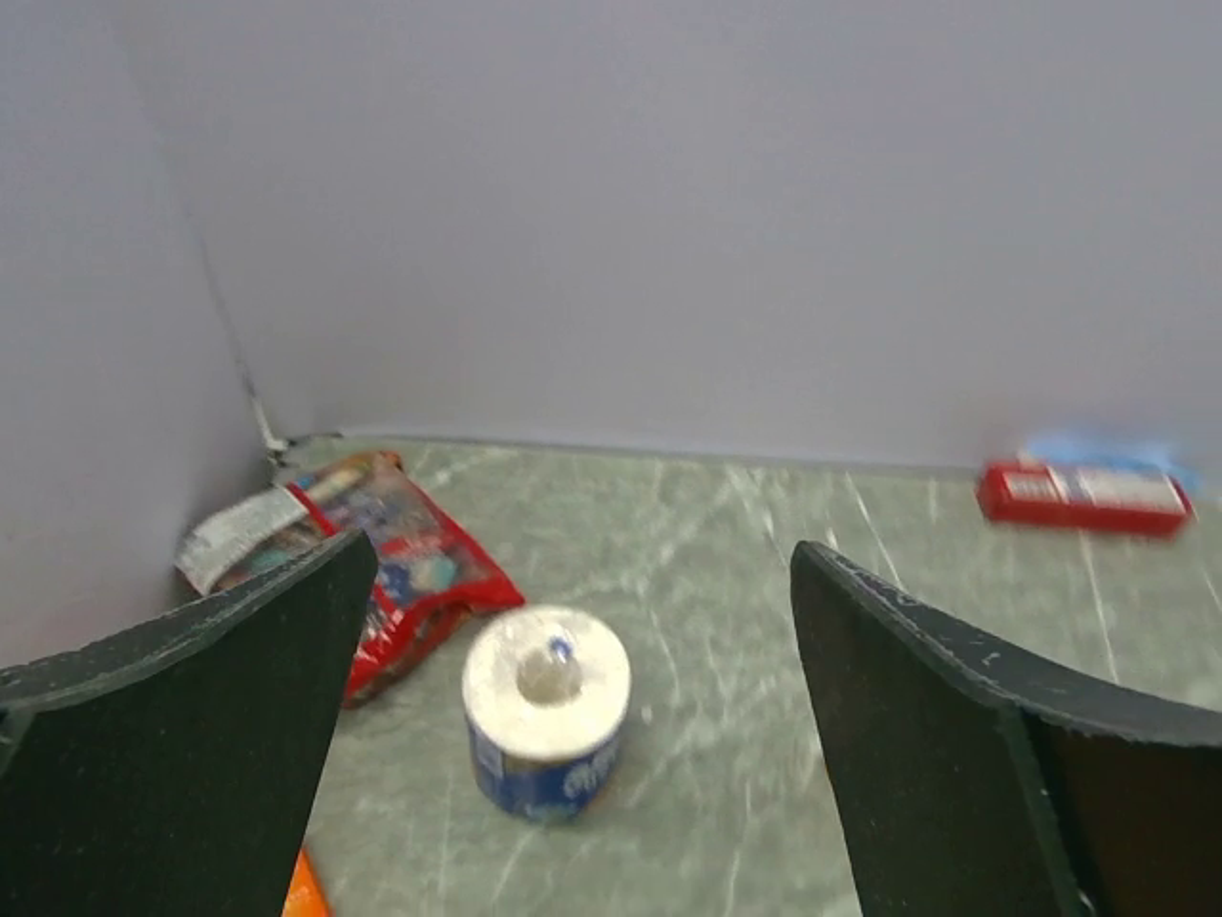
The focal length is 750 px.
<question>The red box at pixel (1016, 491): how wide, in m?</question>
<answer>0.060m.</answer>
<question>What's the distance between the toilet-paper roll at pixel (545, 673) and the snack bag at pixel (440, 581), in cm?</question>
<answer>14.1cm.</answer>
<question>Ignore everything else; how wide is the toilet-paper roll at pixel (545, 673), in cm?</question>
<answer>9.4cm.</answer>
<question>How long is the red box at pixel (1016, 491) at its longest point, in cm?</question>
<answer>19.2cm.</answer>
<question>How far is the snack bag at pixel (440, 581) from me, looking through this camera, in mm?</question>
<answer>562mm.</answer>
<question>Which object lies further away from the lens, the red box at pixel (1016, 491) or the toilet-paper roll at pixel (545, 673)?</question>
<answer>The red box.</answer>
